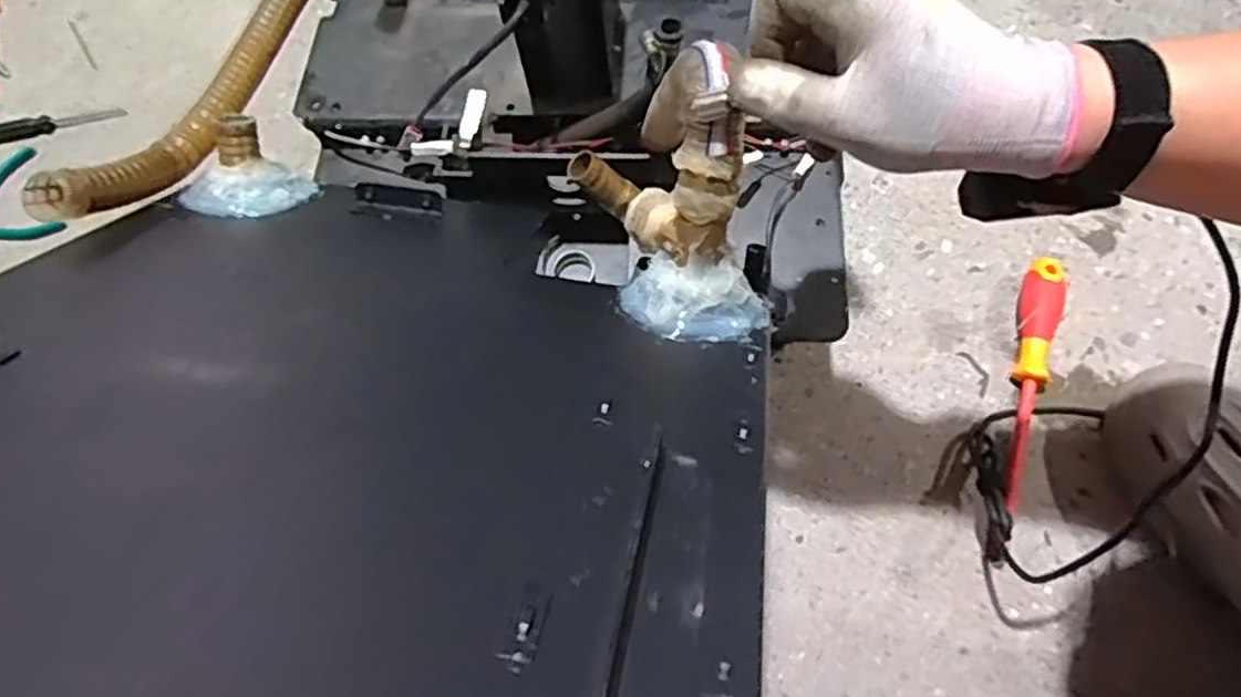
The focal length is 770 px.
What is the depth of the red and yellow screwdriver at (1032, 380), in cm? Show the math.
Edge pixels: (1050, 257), (1008, 511)
True span parallel to the image plane ≈ 21.1 cm
Span in the image = sqrt((1050 - 1008)^2 + (511 - 257)^2) = 257 px
Depth = focal length * true span / span in the image = 770 * 21.1 / 257 = 63.2 cm
